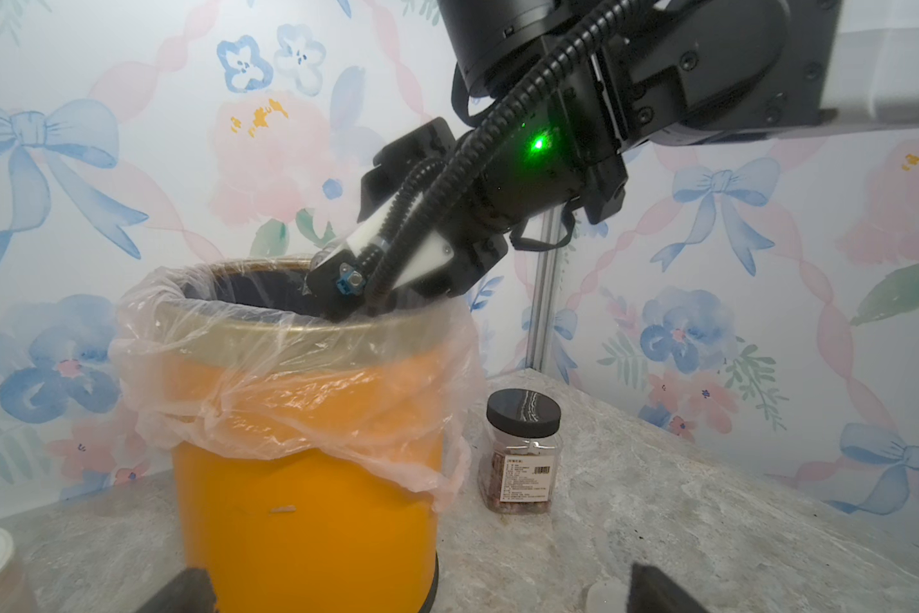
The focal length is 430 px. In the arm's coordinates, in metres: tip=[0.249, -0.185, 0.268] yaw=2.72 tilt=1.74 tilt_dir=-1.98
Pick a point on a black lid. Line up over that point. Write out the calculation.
Black lid: at (524, 412)
Going straight down, the gripper lands: below the picture
Error right in the picture ≈ 0.121 m
Error up in the picture ≈ 0.370 m
Picture right, in the arm's axes = (cos(yaw), sin(yaw)) = (cos(2.72), sin(2.72)) = (-0.912, 0.409)
Picture up, in the arm's axes = (-sin(yaw), cos(yaw)) = (-0.409, -0.912)
Move = error right × picture right + error up × picture up = 0.121 × (-0.912, 0.409) + 0.370 × (-0.409, -0.912) = (-0.262, -0.288) m
New position = tip + move = (0.249, -0.185) + (-0.262, -0.288) = (-0.013, -0.473) m
Distance to move = √((-0.262)² + (-0.288)²) = 0.389 m
Lined up already (within 0.02 m)? 0.389 ≥ 0.02, so no
